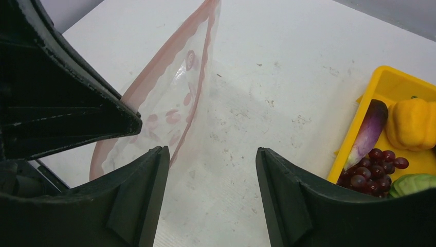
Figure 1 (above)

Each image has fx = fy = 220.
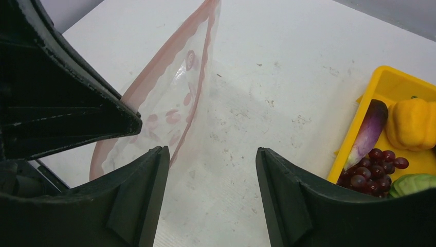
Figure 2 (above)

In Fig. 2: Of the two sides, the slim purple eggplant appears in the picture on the right.
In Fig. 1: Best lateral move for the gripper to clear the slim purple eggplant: left.
